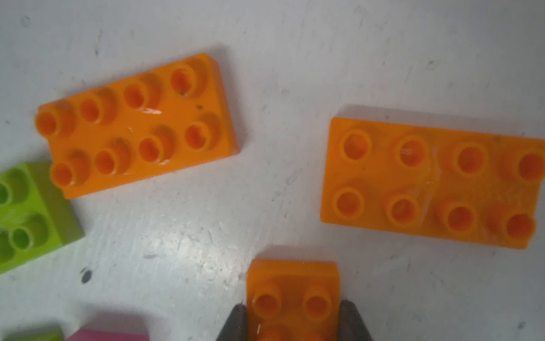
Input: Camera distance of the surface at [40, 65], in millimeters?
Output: 90
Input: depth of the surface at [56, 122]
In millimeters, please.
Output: 80
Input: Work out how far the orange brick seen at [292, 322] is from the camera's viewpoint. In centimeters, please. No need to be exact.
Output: 8
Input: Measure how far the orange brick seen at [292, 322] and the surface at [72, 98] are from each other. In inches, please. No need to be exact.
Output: 4
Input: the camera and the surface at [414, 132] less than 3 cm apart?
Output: nope
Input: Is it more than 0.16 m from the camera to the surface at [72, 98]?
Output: nope
